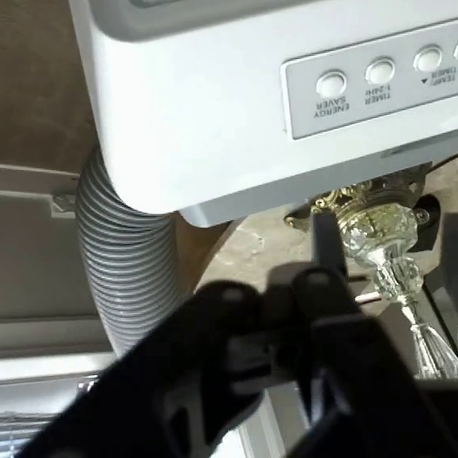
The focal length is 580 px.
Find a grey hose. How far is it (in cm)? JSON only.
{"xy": [130, 267], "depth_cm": 77.9}
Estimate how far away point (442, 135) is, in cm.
37.6
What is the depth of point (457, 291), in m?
0.156
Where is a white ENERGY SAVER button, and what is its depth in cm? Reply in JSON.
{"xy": [331, 84], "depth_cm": 27.9}
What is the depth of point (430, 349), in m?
0.783
